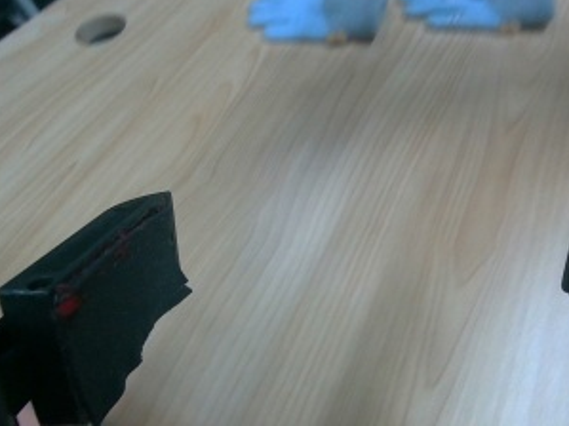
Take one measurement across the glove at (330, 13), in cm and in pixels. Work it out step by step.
Real size ≈ 12.7 cm
Edge pixels: (250, 13), (383, 13)
Size in pixels = 383 − 250 = 133 px
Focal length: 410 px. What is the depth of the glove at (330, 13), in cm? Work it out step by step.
Distance from the camera = focal length × real size ÷ size in pixels = 410 × 12.7 ÷ 133 = 39.2 cm
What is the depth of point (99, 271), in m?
0.065
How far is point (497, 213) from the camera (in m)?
0.257
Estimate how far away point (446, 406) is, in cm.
19.8
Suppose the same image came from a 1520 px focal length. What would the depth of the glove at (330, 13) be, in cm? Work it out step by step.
Distance from the camera = focal length × real size ÷ size in pixels = 1520 × 12.7 ÷ 133 = 145.1 cm
